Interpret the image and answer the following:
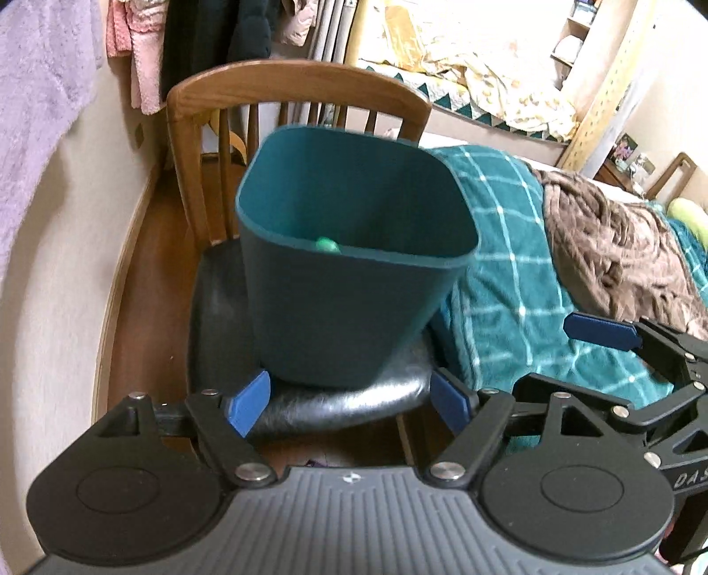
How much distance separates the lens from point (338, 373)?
17.13 inches

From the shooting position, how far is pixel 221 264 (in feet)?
1.923

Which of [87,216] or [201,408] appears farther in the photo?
[87,216]

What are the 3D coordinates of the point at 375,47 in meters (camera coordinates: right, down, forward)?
(0.116, -1.182, 1.256)

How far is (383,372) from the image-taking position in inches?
20.36

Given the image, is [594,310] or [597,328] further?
[594,310]

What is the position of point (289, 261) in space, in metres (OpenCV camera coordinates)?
(-0.047, -0.025, 0.249)

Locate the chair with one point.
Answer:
[305,412]

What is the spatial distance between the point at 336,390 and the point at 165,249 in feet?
3.184

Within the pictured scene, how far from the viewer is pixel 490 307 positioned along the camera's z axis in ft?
1.694

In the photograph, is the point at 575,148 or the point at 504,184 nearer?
the point at 504,184

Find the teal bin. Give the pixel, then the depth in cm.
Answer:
[350,310], 30.2 cm

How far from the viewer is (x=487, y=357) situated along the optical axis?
47.9cm

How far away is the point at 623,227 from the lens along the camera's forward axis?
73.8 centimetres

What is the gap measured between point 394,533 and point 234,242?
2.142 ft

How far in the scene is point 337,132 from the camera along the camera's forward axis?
1.244ft

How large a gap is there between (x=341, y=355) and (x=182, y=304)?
32.42 inches

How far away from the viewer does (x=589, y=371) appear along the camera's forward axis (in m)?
0.445

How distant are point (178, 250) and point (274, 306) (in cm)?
99.9
